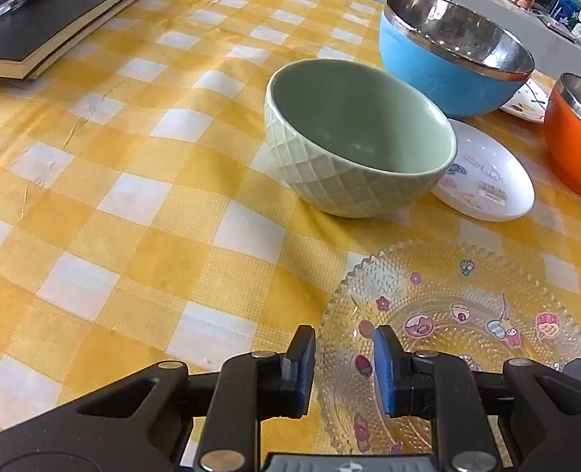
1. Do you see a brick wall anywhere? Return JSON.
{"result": false}
2. Distance of the white saucer located at [488, 179] from the lens? Use cm. Return JSON.
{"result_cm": 27.9}
3. Tell me the distance from the camera to the surface at [238, 425]. Use cm. Return JSON.
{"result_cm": 7.2}
4. How far off is the surface at [465, 252] from whoever took this picture? Use cm. Return JSON.
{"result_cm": 20.9}
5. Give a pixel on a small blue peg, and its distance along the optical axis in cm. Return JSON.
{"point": null, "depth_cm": null}
